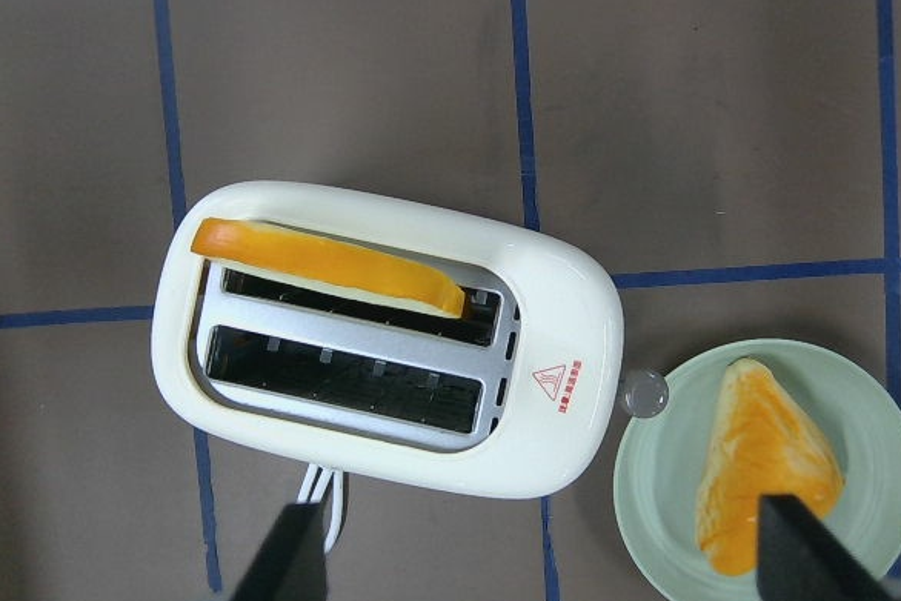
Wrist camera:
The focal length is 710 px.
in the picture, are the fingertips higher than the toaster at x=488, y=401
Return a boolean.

False.

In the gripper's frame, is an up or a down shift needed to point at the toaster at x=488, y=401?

Shift down.

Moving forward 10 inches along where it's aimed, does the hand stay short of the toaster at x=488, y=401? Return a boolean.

false

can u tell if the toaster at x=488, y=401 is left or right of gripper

Pretty sure it's left.

